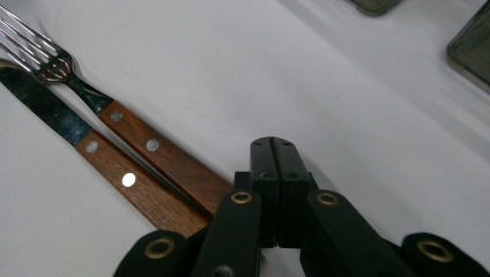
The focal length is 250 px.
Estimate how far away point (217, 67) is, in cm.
14.0
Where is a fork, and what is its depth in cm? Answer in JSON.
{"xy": [198, 181], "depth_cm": 10.5}
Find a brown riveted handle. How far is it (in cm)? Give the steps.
Pixel: (168, 211)
Edge pixels: (129, 200), (149, 175)
Apparent size = sqrt((149 - 129)^2 + (200 - 175)^2) = 32 px
Physical size ≈ 1.3 cm
Depth = focal length * physical size / apparent size = 250 * 1.3 / 32 = 10.2 cm
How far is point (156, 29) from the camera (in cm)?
15.7
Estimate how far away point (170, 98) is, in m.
0.135
